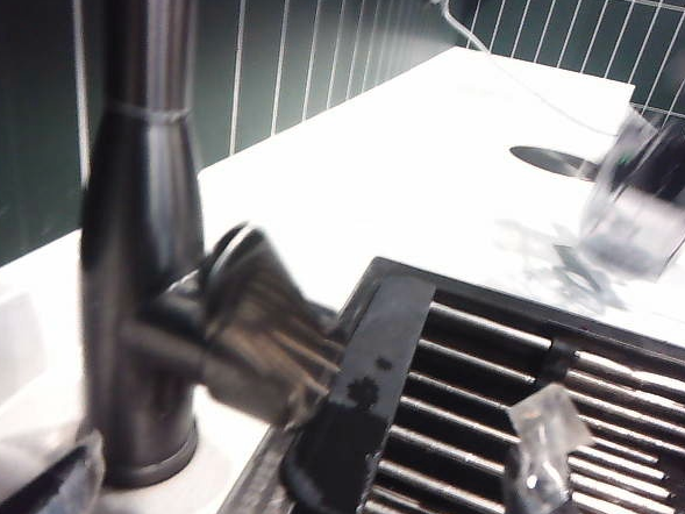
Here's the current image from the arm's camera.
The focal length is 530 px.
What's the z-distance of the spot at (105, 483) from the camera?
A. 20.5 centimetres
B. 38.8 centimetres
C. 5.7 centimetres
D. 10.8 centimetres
A

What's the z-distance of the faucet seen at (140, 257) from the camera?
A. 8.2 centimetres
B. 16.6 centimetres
B

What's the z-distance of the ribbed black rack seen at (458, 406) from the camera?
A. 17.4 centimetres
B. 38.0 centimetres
B

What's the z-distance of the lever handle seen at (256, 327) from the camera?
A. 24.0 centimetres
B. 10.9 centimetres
B

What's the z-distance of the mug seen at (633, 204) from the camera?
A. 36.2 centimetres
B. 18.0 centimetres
A

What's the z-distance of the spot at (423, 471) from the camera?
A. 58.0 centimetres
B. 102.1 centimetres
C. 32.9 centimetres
C

